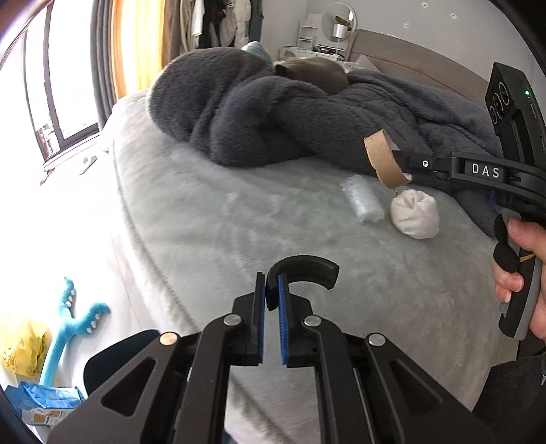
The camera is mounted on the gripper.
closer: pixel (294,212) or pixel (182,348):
pixel (182,348)
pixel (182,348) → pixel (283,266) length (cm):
7.8
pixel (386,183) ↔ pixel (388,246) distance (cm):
9.6
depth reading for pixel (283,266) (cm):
12.8
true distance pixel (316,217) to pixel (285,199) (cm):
4.2
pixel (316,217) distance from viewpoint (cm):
22.0
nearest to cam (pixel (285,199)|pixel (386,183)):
pixel (386,183)
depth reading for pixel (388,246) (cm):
20.1
